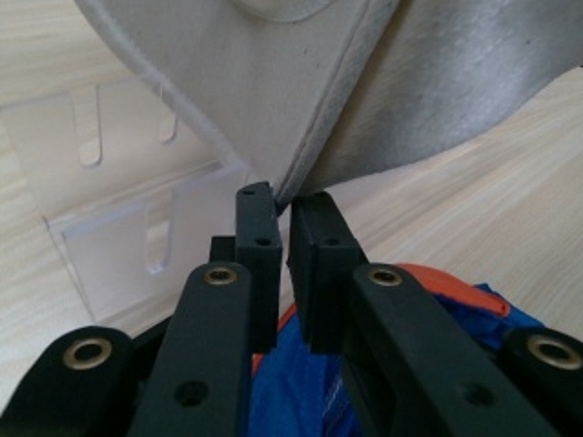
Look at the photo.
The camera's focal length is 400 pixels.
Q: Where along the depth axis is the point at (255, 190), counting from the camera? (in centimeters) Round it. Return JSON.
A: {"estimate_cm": 11}
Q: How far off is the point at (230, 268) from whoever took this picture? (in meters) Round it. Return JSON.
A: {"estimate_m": 0.08}
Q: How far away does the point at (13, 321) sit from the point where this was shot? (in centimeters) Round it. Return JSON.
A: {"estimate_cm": 15}
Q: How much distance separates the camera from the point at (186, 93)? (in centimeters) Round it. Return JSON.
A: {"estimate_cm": 16}
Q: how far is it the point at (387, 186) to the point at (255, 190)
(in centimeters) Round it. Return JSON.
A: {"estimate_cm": 16}
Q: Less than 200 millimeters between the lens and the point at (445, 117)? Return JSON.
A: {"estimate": true}
